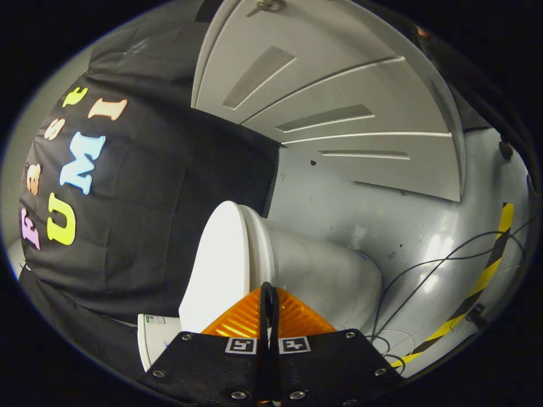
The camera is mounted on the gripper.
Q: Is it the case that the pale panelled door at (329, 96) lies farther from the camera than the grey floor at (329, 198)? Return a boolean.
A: false
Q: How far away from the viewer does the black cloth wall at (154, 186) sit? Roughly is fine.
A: Maybe 34 in.
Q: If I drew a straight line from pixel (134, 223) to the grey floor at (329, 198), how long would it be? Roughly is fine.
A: Around 40 in, point to point.
